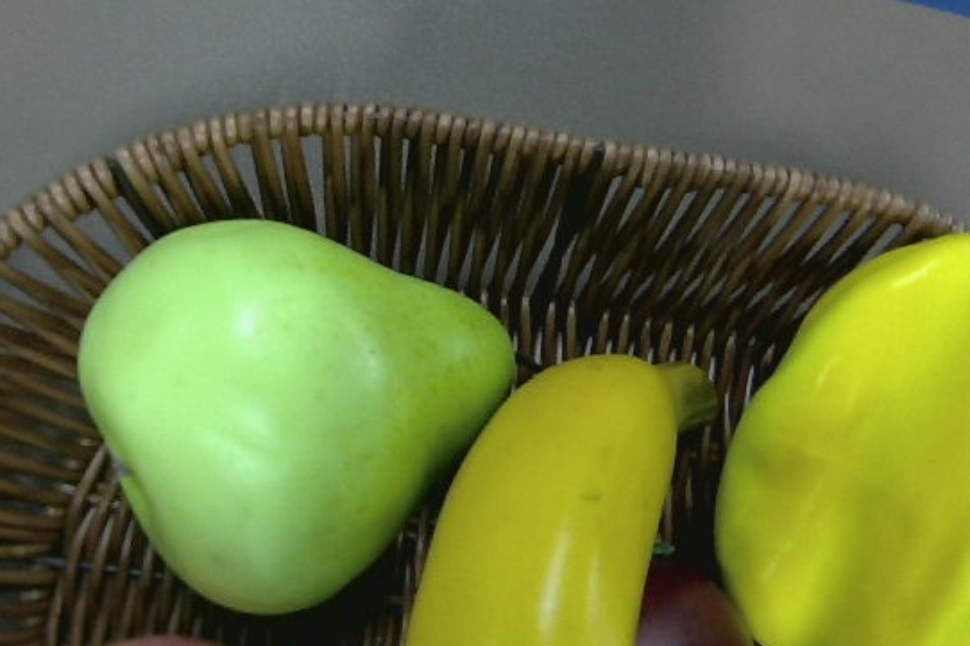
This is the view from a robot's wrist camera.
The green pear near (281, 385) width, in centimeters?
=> About 7.3 cm.
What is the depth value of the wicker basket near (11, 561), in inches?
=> About 7.4 in.
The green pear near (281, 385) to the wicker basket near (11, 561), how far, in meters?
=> About 0.094 m.
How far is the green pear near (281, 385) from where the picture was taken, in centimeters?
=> About 14.6 cm.
